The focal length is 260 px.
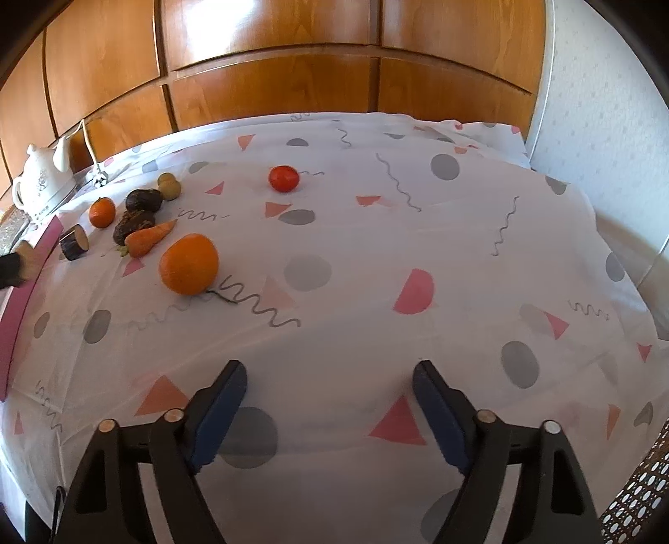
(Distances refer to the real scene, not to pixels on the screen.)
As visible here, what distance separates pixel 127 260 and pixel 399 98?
1.605 ft

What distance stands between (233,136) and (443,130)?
14.04 inches

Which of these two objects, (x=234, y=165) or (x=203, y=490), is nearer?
(x=203, y=490)

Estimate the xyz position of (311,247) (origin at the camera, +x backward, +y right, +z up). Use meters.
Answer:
(-0.182, -0.012, 0.031)

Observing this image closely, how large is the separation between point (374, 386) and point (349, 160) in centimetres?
24.1

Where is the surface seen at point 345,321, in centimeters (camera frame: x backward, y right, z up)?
(-14.0, 0.9, -1.6)

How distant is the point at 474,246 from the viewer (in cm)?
18.4

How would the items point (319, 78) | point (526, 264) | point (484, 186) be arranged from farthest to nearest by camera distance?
point (319, 78) → point (484, 186) → point (526, 264)

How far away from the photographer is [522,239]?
18.8 centimetres

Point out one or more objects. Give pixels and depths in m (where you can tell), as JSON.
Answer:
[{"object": "teapot", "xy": [39, 182]}, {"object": "tablecloth", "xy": [376, 251], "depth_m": 0.178}]

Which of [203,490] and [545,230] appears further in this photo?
[545,230]

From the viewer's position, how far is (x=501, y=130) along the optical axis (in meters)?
0.295

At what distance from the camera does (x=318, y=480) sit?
3.38 inches

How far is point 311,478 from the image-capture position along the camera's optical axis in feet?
0.283

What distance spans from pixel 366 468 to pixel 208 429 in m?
0.066

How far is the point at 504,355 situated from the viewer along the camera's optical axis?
12.2 cm

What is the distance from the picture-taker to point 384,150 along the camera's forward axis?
24.3 cm

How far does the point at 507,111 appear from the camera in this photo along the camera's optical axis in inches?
13.72
